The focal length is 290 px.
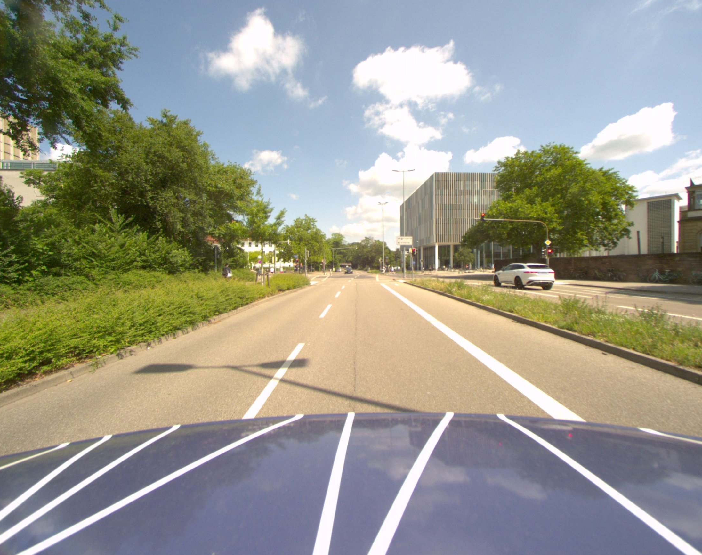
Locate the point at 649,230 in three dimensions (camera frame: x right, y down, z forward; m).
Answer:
(51.93, -8.20, 50.37)

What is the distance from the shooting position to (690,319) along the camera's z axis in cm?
892

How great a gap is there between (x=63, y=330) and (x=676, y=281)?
106 feet

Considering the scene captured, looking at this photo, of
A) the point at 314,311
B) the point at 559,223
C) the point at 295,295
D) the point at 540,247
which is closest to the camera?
the point at 314,311

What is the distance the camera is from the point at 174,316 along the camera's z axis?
6.95 metres

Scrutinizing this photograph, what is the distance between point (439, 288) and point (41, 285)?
16202 mm

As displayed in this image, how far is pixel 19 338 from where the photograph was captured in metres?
4.16

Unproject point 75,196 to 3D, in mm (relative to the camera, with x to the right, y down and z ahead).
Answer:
(-17011, -4981, 17857)

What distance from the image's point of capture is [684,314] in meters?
9.70

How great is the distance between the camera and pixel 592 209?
109ft

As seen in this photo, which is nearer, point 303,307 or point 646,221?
point 303,307

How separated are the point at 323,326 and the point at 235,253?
23.1m

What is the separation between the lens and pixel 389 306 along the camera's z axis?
37.6 ft

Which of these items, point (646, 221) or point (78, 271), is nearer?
point (78, 271)

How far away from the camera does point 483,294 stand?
40.5 ft

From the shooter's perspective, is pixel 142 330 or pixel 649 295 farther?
pixel 649 295

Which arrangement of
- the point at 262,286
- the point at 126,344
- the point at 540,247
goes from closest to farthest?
the point at 126,344 < the point at 262,286 < the point at 540,247

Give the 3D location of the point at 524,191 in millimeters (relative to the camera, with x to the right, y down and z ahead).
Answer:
(20940, -10401, 34844)

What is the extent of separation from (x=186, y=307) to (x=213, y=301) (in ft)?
4.73

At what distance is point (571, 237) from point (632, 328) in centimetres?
3951

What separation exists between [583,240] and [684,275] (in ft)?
54.4

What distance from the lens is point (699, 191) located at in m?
32.8

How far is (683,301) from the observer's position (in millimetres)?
13842
